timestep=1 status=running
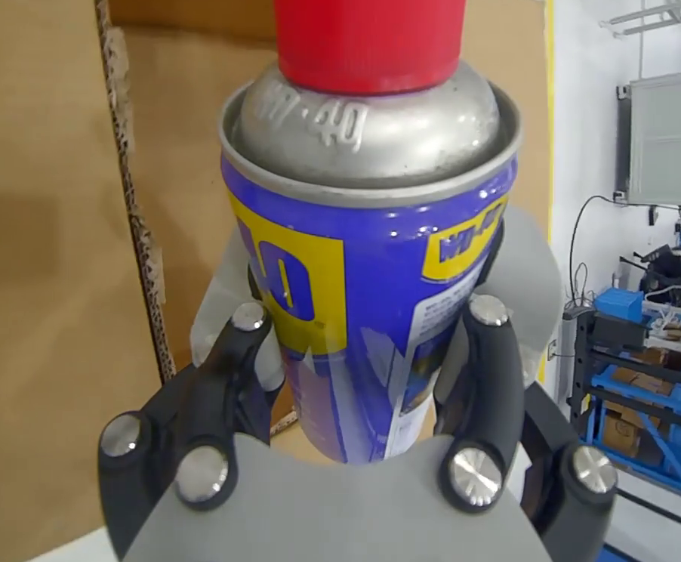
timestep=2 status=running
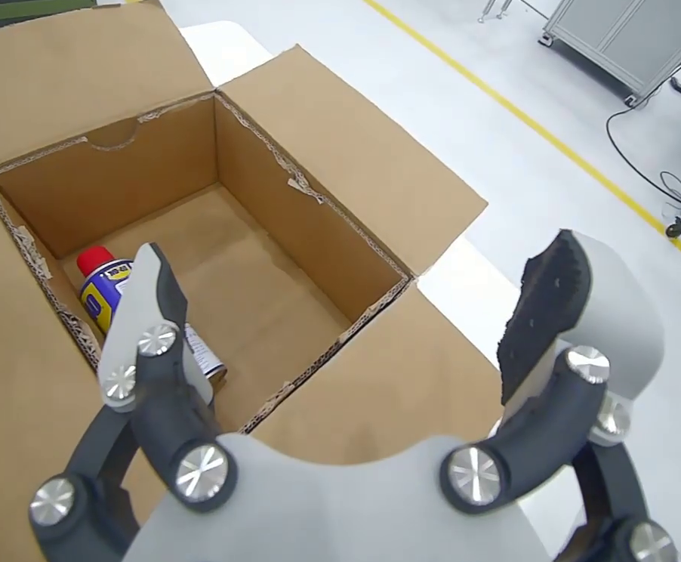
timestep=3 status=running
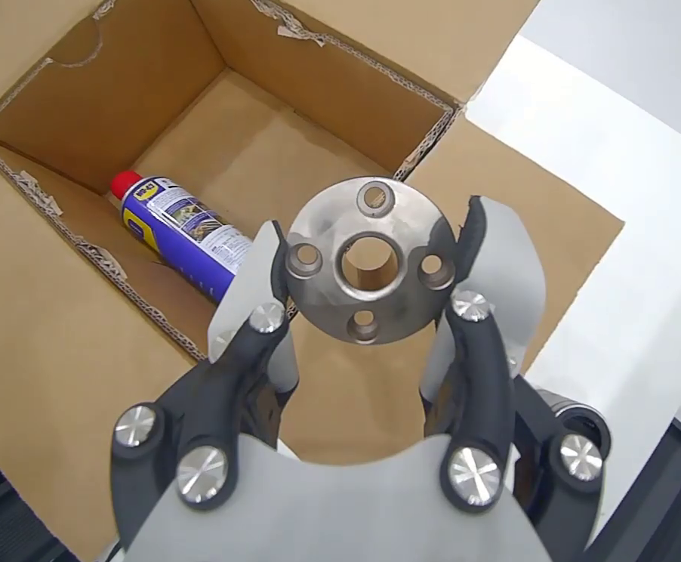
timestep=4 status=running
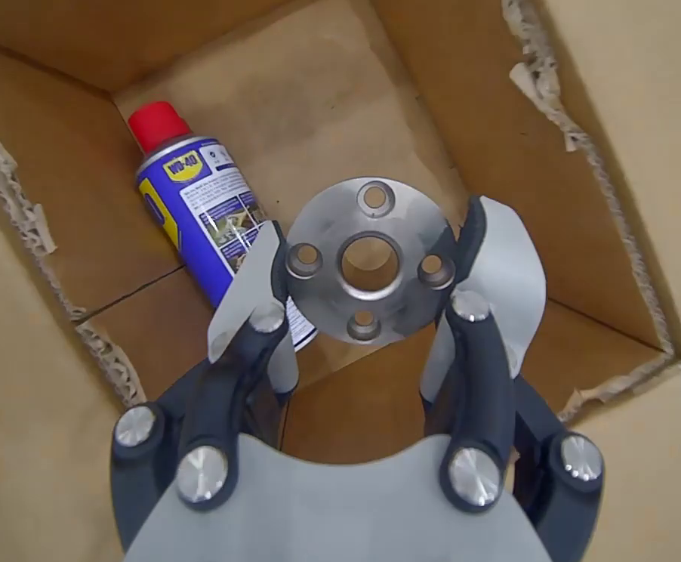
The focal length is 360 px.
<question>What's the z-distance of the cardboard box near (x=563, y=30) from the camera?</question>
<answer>12.3 centimetres.</answer>
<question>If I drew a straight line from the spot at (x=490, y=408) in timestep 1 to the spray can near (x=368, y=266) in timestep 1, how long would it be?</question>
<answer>3.6 centimetres.</answer>
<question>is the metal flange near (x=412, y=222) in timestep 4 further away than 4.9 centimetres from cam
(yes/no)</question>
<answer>Yes.</answer>
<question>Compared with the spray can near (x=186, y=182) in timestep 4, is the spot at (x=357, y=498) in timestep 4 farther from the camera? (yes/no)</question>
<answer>No.</answer>
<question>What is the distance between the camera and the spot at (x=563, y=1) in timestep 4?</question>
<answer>12.0 centimetres.</answer>
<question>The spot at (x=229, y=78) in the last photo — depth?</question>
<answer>25.9 centimetres.</answer>
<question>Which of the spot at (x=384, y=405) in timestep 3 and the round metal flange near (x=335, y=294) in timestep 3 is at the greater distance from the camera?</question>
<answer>The spot at (x=384, y=405) in timestep 3.</answer>
